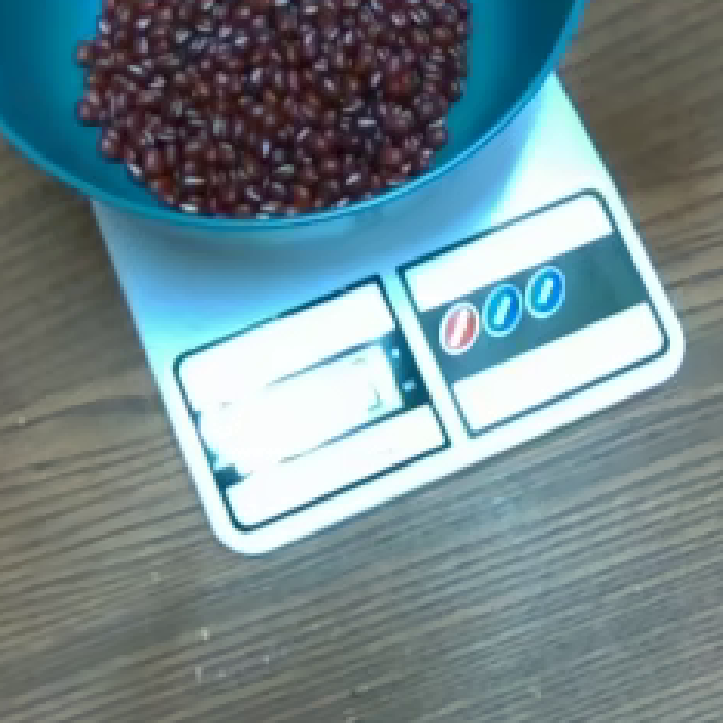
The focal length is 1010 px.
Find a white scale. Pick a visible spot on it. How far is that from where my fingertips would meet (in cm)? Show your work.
Where the fingertips would meet: at (336, 621), depth ≈ 9.5 cm
White scale: at (375, 350), depth ≈ 30.1 cm
Forward = object depth - fingertip depth = 30.1 - 9.5 = 20.6 cm
Right of the fingertips ≈ 0.9 cm
Down from the fingertips ≈ -0.8 cm
Straight-line distance = √(forward² + right² + down²) = √(20.6² + 0.9² + (-0.8)²) = 20.6 cm
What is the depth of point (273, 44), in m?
0.304
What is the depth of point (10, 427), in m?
0.317
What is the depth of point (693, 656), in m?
0.291
